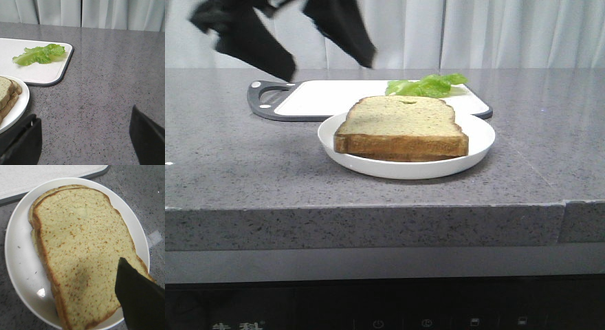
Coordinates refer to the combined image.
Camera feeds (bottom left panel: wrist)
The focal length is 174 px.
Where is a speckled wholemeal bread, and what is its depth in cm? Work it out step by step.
Pixel: (83, 252)
Edge pixels: (51, 190), (113, 313)
Span in pixels = √((113 - 51)² + (313 - 190)²) = 138 px
Physical span ≈ 14.6 cm
Distance from the camera = focal length × physical span / span in pixels = 174 × 14.6 / 138 = 18.4 cm
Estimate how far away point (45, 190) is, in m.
0.209
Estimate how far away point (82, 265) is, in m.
0.175
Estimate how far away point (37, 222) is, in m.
0.175
